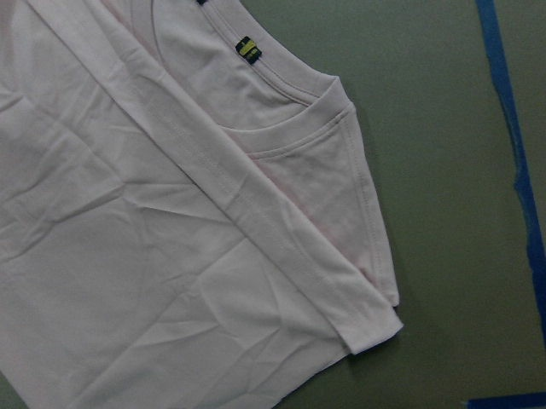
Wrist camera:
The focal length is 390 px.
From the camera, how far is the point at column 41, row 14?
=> About 30.2 centimetres from the camera.
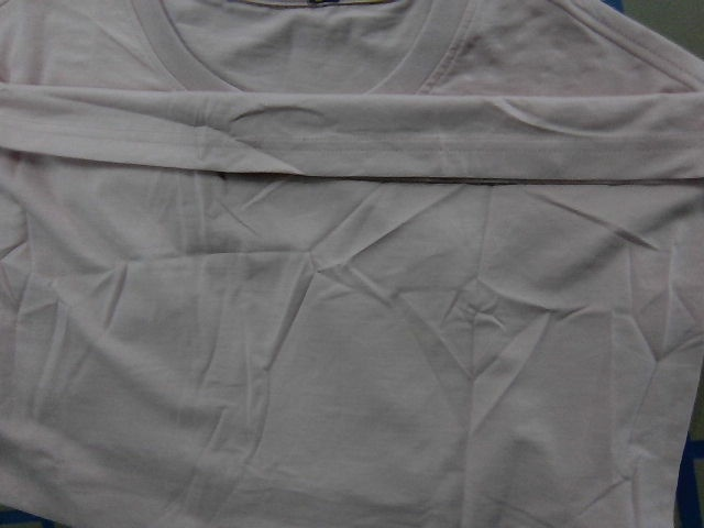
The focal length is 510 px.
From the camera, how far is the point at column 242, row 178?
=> About 27.9 centimetres from the camera.
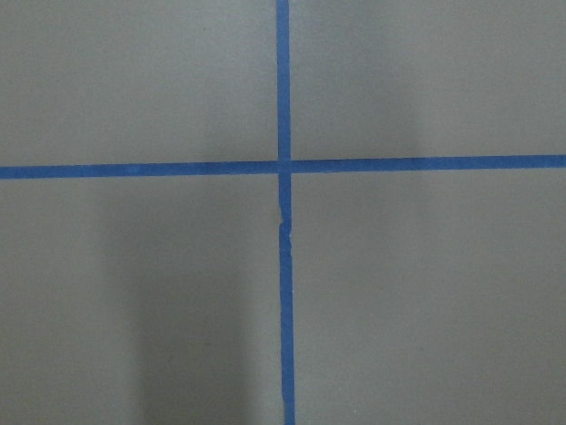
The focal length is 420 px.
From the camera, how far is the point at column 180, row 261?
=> About 33.2 centimetres from the camera.
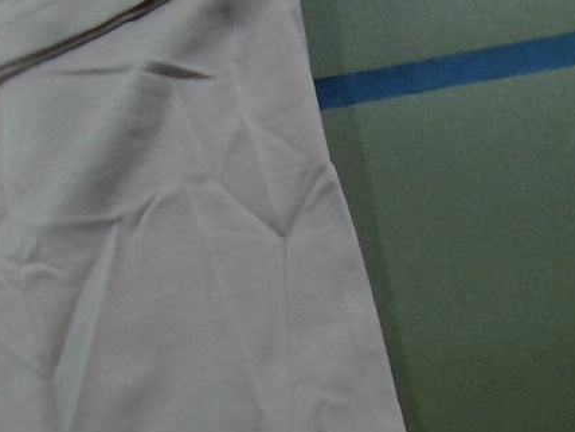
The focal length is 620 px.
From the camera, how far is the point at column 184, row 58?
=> About 20.3 centimetres from the camera.
